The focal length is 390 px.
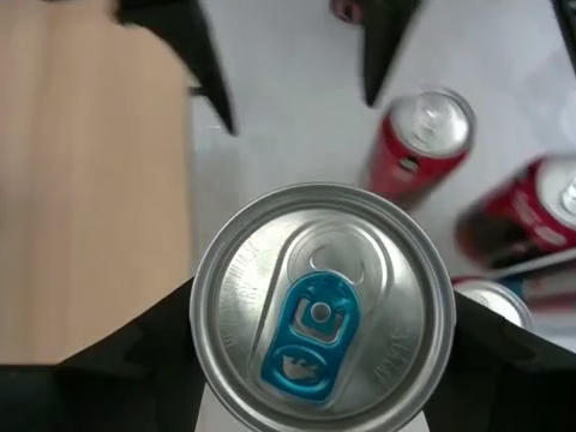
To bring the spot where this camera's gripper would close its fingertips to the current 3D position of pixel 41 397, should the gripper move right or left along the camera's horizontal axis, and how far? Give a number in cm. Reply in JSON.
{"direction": "left", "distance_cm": 2.5}

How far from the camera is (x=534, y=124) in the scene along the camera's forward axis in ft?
1.313

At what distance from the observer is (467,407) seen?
0.230ft

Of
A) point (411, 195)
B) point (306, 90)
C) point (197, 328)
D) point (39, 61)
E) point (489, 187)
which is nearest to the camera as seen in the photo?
point (197, 328)

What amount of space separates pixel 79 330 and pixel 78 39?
0.648 ft

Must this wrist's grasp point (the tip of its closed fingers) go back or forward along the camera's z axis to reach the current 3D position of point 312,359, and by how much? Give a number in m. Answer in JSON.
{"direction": "back", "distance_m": 0.034}

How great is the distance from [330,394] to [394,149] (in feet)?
0.728

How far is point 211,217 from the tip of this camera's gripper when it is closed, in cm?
27.9

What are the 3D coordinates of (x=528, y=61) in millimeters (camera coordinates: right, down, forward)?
(250, -161, 421)

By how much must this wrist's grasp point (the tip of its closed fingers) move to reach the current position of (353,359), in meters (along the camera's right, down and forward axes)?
(0.010, 0.008, -0.033)

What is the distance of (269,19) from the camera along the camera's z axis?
0.443 metres

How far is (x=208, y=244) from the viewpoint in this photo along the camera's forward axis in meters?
0.369

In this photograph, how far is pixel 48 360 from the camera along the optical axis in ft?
0.669

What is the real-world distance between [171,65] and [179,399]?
23.4cm

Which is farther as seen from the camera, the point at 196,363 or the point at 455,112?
the point at 455,112

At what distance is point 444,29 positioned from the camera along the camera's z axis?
435 mm

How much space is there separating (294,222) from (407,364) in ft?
0.116

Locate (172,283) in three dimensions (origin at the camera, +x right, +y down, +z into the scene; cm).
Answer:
(-6.4, 3.8, 21.1)

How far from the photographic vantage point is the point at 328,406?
7.4 centimetres

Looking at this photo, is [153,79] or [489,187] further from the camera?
[489,187]

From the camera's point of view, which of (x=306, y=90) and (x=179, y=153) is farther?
(x=306, y=90)

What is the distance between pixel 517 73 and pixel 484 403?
44.4cm

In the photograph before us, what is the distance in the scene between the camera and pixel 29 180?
23.0 centimetres

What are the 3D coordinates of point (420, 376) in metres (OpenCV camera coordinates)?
(0.025, 0.030, 0.073)

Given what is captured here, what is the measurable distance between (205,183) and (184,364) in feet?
1.072

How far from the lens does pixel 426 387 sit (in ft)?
0.238

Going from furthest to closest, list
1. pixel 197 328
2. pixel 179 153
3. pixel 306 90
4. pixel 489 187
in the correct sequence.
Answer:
pixel 306 90
pixel 489 187
pixel 179 153
pixel 197 328
